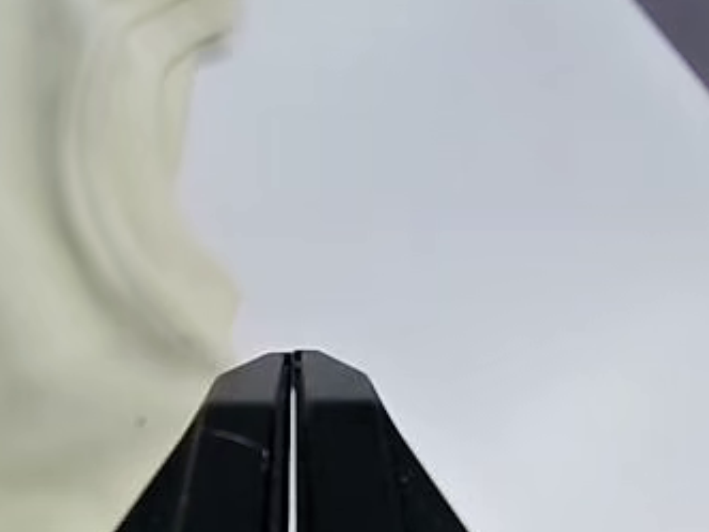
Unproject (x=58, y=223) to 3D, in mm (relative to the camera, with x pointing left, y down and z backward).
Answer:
(83, -12, -178)

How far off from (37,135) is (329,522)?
16.8 centimetres

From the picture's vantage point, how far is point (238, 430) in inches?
2.84

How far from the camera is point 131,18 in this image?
8.76 inches

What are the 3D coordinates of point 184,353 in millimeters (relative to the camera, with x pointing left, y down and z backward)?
(48, 25, -178)

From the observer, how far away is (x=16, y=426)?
0.502ft

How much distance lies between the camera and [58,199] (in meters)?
0.18

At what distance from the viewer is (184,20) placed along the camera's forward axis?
235 mm

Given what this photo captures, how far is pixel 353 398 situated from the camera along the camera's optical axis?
3.15 inches

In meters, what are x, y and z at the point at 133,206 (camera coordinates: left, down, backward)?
(0.066, -0.018, -0.190)

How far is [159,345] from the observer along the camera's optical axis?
0.18 m

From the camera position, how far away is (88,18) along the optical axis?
0.21 metres

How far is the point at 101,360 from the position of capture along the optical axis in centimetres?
16.8

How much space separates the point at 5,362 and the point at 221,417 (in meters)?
0.11
